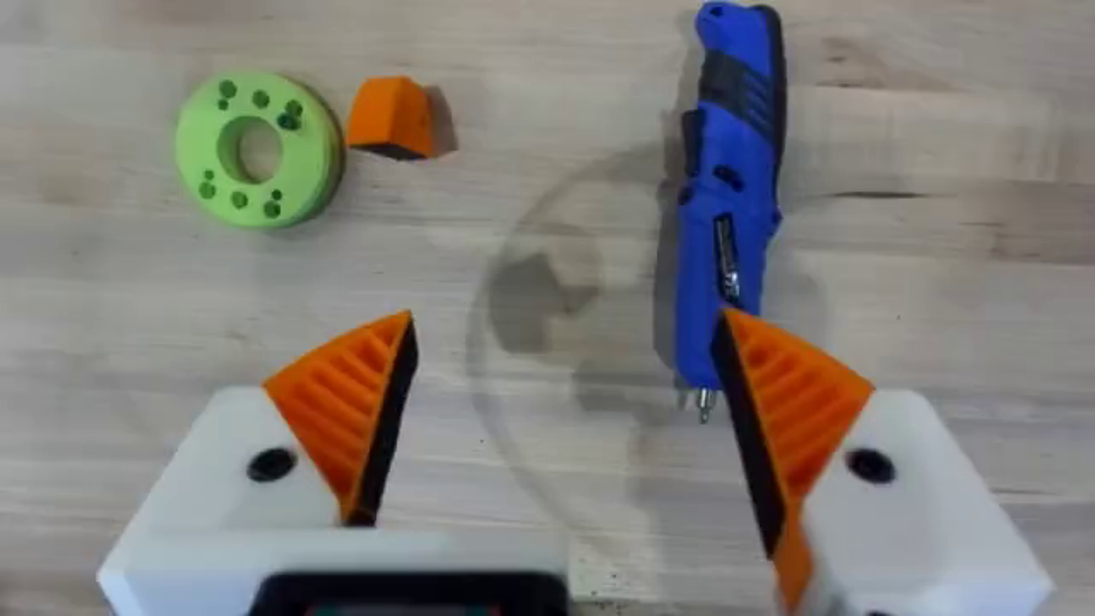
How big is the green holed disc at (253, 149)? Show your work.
Real span ≈ 9.1 cm
Edge pixels: (177, 149), (341, 149)
Span in pixels = 341 − 177 = 164 px
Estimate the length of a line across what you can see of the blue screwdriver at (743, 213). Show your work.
Real span ≈ 5.4 cm
Edge pixels: (679, 210), (781, 215)
Span in pixels = √((781 − 679)² + (215 − 210)²) = 102 px
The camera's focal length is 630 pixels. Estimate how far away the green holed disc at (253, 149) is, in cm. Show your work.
Distance = focal length × real span ÷ span in pixels = 630 × 9.1 ÷ 164 = 35.0 cm
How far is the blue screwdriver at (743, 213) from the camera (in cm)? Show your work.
Distance = focal length × real span ÷ span in pixels = 630 × 5.4 ÷ 102 = 33.4 cm
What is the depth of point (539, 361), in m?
0.380
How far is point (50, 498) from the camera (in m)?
0.408
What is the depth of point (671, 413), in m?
0.380
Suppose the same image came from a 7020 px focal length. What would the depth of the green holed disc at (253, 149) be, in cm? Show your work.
Distance = focal length × real span ÷ span in pixels = 7020 × 9.1 ÷ 164 = 389.5 cm
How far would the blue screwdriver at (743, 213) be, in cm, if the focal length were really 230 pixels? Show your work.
Distance = focal length × real span ÷ span in pixels = 230 × 5.4 ÷ 102 = 12.2 cm
